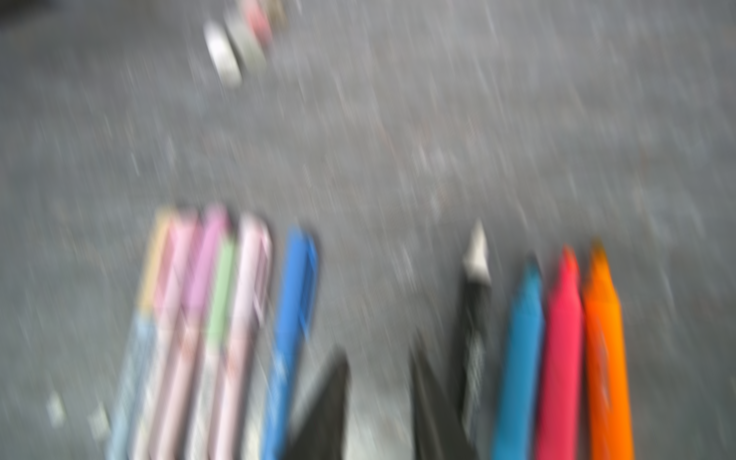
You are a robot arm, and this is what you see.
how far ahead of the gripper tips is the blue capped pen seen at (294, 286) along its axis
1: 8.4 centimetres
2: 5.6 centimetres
2
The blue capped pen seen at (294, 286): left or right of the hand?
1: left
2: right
1
